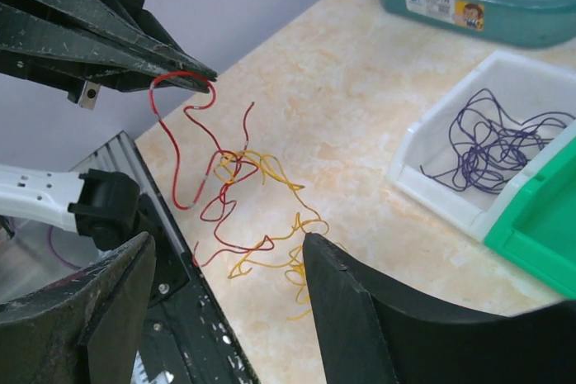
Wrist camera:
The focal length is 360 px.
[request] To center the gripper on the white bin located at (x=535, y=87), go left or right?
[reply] right
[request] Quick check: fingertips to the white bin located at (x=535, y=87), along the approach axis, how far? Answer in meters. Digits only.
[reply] 0.243
